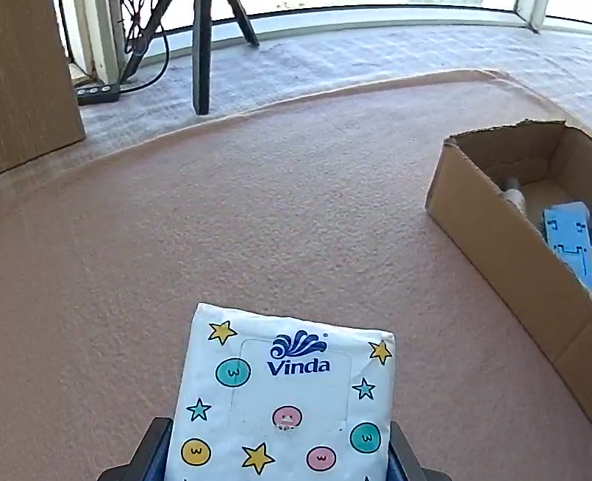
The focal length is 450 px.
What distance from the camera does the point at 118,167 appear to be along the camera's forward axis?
350 mm

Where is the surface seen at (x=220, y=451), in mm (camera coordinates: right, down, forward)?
(-16, 46, 90)

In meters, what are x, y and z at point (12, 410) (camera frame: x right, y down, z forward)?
(-0.155, 0.087, 0.199)

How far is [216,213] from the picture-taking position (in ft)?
1.034

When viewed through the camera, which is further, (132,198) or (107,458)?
(132,198)

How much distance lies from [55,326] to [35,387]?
42 mm

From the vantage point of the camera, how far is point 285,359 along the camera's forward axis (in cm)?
10.4

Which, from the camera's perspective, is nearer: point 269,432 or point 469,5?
point 269,432

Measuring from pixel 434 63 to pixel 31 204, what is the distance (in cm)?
52.0

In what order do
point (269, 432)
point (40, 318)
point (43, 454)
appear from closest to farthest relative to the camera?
point (269, 432), point (43, 454), point (40, 318)

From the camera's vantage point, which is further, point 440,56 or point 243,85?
point 440,56

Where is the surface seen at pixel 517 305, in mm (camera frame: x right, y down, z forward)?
(143, 38, 265)

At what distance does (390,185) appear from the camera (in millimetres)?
353

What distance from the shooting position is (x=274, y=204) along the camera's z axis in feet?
1.070

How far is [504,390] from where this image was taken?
0.758 feet

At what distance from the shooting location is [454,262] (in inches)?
11.76

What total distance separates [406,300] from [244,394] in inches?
7.54

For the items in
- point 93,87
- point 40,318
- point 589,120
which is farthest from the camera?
point 589,120

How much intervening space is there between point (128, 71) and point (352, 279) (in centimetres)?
36.3

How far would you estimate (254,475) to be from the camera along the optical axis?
87 mm

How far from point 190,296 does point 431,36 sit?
2.039ft

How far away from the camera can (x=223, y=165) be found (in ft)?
1.168

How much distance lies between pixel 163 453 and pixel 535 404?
0.221 meters
